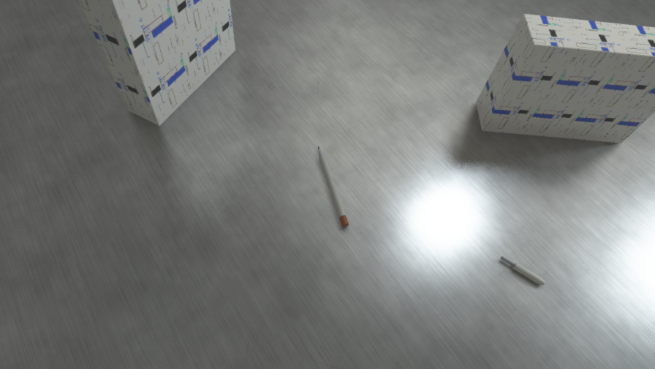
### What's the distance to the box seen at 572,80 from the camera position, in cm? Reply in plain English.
55.0 centimeters.

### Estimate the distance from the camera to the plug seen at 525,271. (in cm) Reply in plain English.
Its depth is about 51.0 centimeters.

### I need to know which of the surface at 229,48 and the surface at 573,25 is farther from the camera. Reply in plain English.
The surface at 229,48 is deeper.

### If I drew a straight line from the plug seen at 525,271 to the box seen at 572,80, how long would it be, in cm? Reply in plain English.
Around 25.5 centimeters.

